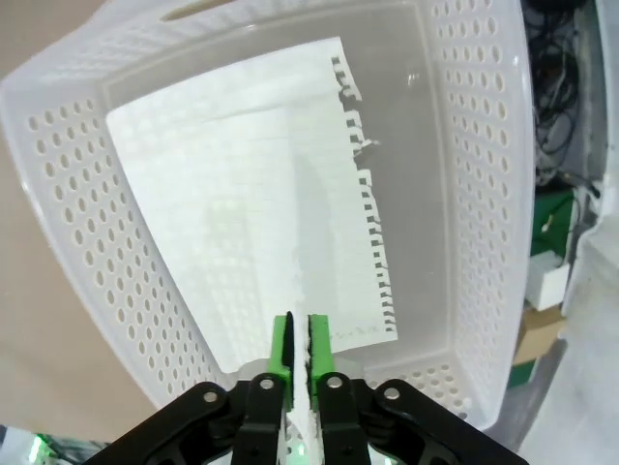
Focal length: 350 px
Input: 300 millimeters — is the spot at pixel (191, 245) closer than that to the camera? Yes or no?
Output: Yes
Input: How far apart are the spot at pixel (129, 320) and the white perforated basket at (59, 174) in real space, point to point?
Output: About 85 millimeters
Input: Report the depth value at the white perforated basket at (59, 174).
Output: About 133 millimeters
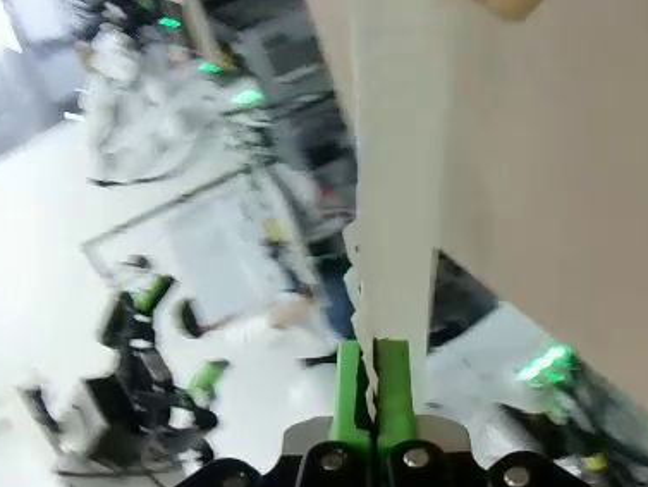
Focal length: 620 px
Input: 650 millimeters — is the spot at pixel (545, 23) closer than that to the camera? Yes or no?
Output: Yes
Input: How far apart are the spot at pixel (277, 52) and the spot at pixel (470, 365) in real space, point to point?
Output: About 1791 millimeters
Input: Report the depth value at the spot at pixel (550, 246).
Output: About 495 millimeters
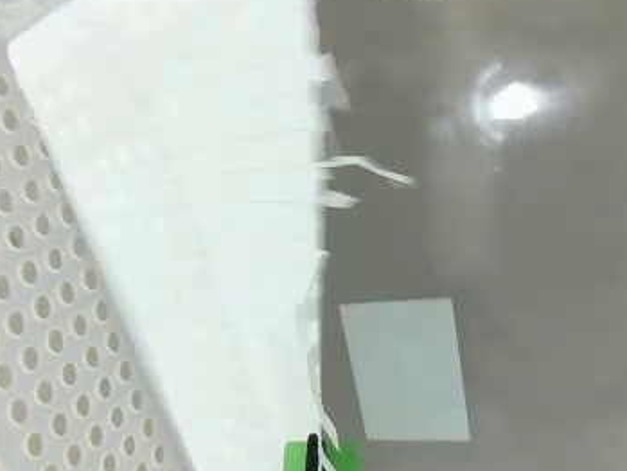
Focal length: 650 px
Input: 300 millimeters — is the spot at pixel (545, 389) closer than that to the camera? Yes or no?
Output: Yes
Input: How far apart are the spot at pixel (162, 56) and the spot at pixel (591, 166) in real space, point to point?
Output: About 123 millimeters
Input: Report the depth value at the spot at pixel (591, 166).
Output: About 159 millimeters
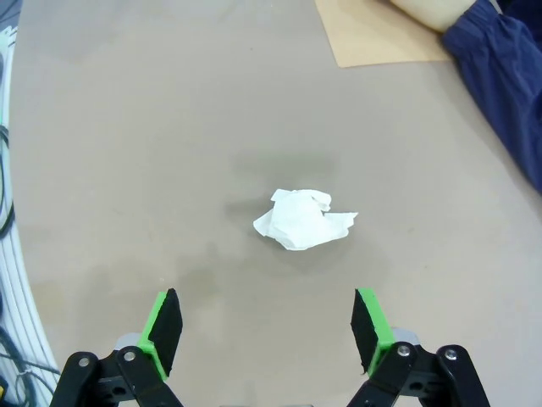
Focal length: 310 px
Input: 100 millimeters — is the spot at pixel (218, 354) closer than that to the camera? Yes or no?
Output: No
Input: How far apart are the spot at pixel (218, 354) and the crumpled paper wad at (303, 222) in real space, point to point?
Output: About 135 millimeters
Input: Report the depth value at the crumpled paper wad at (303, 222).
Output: About 215 millimeters
